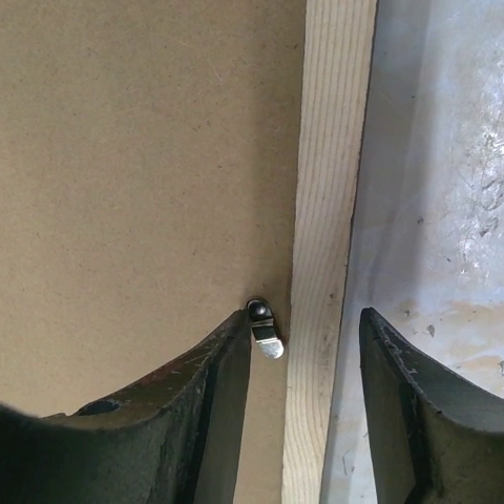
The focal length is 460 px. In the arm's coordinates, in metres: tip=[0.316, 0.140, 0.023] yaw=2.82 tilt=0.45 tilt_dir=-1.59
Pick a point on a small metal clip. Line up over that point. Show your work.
Small metal clip: pixel (266, 333)
Where the gripper would land: (305, 317)
Offset right in the picture ≈ -0.014 m
Offset up in the picture ≈ -0.007 m
Picture right, in the arm's axes = (cos(yaw), sin(yaw)) = (cos(2.82), sin(2.82)) = (-0.949, 0.316)
Picture up, in the arm's axes = (-sin(yaw), cos(yaw)) = (-0.316, -0.949)
Move = offset right * picture right + offset up * picture up = -0.014 * (-0.949, 0.316) + (-0.007) * (-0.316, -0.949) = (0.015, 0.002) m
Target = tip + move = (0.316, 0.140) + (0.015, 0.002) = (0.331, 0.142) m
Length of the move = sqrt(0.015^2 + 0.002^2) = 0.015 m
Lined up before the move (within 0.02 m)? 0.015 < 0.02, so yes
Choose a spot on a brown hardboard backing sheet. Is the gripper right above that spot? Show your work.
Brown hardboard backing sheet: pixel (86, 121)
Where the gripper would land: (305, 317)
Offset right in the picture ≈ -0.062 m
Offset up in the picture ≈ 0.062 m
Picture right, in the arm's axes = (cos(yaw), sin(yaw)) = (cos(2.82), sin(2.82)) = (-0.949, 0.316)
Picture up, in the arm's axes = (-sin(yaw), cos(yaw)) = (-0.316, -0.949)
Move = offset right * picture right + offset up * picture up = -0.062 * (-0.949, 0.316) + 0.062 * (-0.316, -0.949) = (0.039, -0.078) m
Target = tip + move = (0.316, 0.140) + (0.039, -0.078) = (0.355, 0.062) m
Length of the move = sqrt(0.039^2 + (-0.078)^2) = 0.087 m
Lined up (within 0.02 m)? 0.087 >= 0.02, so no
